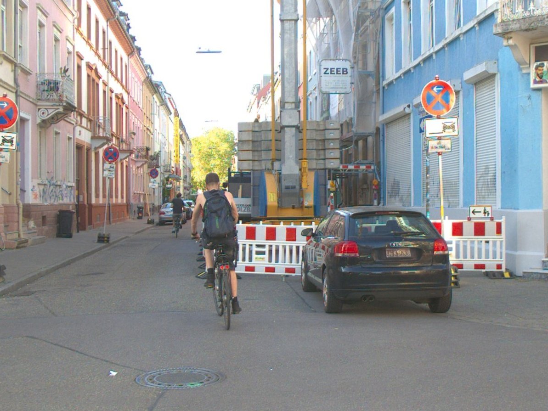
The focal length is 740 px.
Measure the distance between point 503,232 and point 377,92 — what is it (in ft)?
40.8

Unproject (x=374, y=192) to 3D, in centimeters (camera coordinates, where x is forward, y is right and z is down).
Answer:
(2725, 368, -44)

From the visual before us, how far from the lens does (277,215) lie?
2172 centimetres

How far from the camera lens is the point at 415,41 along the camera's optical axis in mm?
21382

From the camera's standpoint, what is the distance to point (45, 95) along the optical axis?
27.0 meters

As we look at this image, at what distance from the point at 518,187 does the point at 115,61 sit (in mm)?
36908

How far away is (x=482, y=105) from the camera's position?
16030 mm

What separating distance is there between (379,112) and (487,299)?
1549 cm

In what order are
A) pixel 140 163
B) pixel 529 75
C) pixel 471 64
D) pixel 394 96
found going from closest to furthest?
pixel 529 75 → pixel 471 64 → pixel 394 96 → pixel 140 163

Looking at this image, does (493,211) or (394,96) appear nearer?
(493,211)

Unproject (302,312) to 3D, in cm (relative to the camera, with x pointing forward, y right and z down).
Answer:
(1049, 40, 143)

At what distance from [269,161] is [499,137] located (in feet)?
30.7

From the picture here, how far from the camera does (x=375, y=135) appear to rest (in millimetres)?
27110

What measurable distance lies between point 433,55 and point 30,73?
42.9ft

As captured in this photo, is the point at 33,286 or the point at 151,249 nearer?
the point at 33,286

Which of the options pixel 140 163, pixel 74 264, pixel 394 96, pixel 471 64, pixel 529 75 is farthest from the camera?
pixel 140 163

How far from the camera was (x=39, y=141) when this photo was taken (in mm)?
25895

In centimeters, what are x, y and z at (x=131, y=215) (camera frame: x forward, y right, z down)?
(5303, -1023, 66)

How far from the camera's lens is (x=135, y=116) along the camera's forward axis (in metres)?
57.7

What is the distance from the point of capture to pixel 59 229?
28561 mm

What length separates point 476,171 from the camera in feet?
54.0

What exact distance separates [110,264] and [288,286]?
21.3ft

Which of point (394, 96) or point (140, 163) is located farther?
point (140, 163)
